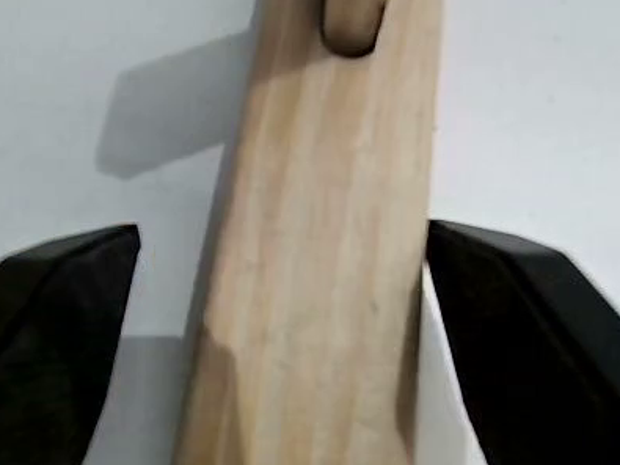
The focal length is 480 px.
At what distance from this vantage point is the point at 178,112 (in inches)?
4.56

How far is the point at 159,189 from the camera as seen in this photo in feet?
0.361

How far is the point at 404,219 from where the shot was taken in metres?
0.093

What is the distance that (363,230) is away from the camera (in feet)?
0.299

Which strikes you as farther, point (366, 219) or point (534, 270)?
point (366, 219)

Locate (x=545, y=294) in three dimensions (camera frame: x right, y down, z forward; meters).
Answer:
(0.030, 0.008, 0.066)

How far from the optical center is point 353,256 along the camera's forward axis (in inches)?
3.52

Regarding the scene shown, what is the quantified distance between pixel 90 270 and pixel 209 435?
3.4 centimetres

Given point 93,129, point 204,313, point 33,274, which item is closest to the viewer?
point 33,274

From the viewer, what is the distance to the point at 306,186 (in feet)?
0.303

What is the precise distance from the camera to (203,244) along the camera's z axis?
10.7 centimetres

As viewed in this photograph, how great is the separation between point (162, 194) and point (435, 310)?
0.068 meters

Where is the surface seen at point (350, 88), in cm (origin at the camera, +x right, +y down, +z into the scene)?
(0.8, -3.0, 9.9)

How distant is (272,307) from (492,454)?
0.043 m

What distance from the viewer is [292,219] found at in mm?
90

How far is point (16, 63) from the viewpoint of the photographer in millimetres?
117

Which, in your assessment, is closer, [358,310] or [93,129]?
[358,310]

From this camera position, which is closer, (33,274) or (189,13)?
(33,274)

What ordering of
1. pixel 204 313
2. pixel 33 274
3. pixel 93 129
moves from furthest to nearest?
pixel 93 129, pixel 204 313, pixel 33 274

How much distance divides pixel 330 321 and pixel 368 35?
0.057m

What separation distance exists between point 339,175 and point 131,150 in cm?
5.4

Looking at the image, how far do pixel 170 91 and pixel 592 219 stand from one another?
0.104m

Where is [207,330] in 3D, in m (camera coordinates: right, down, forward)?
(-0.018, 0.018, 0.085)
